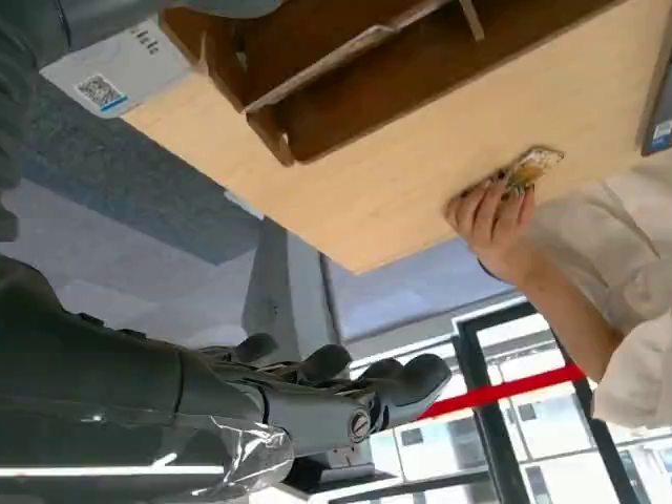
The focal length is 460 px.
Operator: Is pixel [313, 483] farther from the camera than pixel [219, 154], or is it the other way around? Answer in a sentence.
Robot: Ranking pixel [313, 483] and pixel [219, 154] by depth, the farther comes out as pixel [313, 483].
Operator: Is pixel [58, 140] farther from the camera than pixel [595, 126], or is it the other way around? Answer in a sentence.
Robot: Ranking pixel [58, 140] and pixel [595, 126] by depth, the farther comes out as pixel [58, 140].
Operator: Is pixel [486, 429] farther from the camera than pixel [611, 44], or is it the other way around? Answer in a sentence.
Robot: Ranking pixel [486, 429] and pixel [611, 44] by depth, the farther comes out as pixel [486, 429].
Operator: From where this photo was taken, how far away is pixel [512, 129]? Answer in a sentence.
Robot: The camera sees pixel [512, 129] at a depth of 17.6 in.
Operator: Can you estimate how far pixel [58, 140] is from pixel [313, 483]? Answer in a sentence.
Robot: Measured point to point, pixel [313, 483] and pixel [58, 140] are 48.9 in apart.
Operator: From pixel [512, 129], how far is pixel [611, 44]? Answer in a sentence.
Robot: Pixel [512, 129] and pixel [611, 44] are 4.1 in apart.
